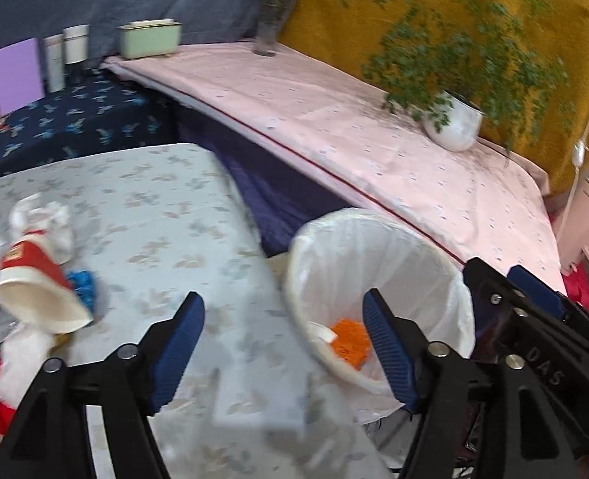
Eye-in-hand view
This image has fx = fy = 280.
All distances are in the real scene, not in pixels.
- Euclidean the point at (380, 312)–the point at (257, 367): 166 millimetres.
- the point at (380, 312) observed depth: 98 millimetres.
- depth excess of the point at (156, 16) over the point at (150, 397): 618 millimetres.
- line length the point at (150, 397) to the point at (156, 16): 1118 millimetres.
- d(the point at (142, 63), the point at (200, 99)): 348 millimetres.
